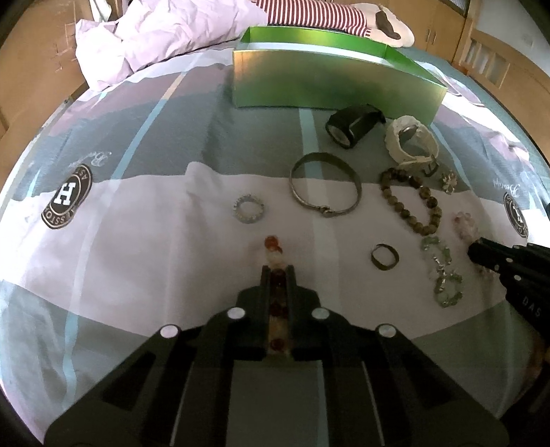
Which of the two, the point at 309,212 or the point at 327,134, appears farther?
the point at 327,134

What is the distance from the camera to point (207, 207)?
150mm

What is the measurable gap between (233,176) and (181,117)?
124 millimetres

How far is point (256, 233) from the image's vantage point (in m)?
0.144

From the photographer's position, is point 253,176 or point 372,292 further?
point 253,176

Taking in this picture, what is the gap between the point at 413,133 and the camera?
190 millimetres

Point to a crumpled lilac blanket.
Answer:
(153,32)

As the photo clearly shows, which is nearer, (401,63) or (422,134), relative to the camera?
(422,134)

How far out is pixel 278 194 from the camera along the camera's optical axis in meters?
0.161

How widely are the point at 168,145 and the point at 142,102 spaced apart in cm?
15.2

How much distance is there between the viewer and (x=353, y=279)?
0.130 metres

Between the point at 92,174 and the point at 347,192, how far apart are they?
10.21 inches

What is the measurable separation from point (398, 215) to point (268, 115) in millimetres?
166

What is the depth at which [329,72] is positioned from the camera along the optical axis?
0.591 ft

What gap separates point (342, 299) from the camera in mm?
123

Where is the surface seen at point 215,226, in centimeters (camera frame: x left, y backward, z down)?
(4.0, -14.4, 0.2)

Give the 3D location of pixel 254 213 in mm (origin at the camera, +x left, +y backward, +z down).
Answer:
(15, -151, -7)

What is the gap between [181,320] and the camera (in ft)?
0.362

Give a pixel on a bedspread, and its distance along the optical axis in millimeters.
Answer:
[142, 239], 136 millimeters
